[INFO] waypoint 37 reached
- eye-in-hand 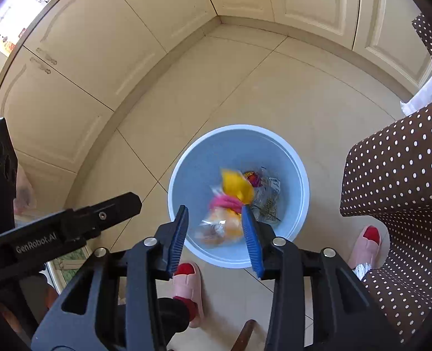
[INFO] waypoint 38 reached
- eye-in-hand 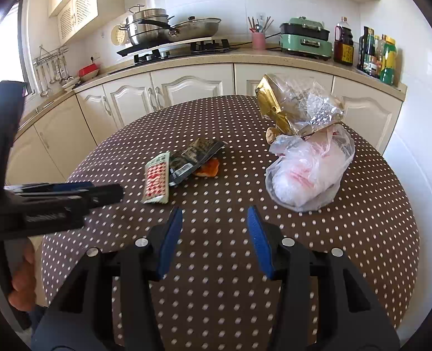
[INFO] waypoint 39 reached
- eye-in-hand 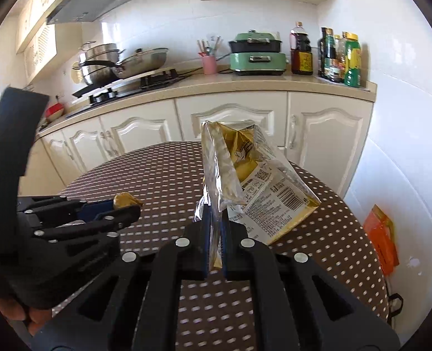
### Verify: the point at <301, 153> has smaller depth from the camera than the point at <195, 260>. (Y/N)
N

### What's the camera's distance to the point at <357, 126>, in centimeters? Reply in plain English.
I'd say 51.9 cm.

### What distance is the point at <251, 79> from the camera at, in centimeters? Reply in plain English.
It's about 51.8 cm away.

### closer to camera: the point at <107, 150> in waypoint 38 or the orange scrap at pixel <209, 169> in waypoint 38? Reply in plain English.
The orange scrap at pixel <209, 169> in waypoint 38, by the look of it.

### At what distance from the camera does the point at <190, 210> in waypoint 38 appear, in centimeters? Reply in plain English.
17.2 cm, roughly.

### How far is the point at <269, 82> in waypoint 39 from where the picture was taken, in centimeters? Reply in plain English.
The camera is 49.2 cm from the point at <269, 82> in waypoint 39.

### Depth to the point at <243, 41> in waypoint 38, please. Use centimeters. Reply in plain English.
Maybe 87.3 cm.

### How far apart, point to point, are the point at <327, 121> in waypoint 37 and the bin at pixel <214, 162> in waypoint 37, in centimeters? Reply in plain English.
Best guess: 42.8 cm.

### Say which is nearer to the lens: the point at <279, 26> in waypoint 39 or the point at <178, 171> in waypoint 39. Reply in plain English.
It's the point at <178, 171> in waypoint 39.

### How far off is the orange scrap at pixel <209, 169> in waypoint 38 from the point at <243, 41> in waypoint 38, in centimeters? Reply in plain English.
Roughly 111.1 cm in a straight line.

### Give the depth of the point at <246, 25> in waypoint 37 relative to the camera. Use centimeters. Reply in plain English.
71.2 cm from the camera.

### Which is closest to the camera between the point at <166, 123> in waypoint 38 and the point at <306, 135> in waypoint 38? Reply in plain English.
It's the point at <306, 135> in waypoint 38.

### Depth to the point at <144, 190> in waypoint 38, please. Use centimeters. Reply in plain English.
Around 19.1 cm.

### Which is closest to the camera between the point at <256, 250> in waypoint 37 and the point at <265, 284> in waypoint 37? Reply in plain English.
That's the point at <256, 250> in waypoint 37.

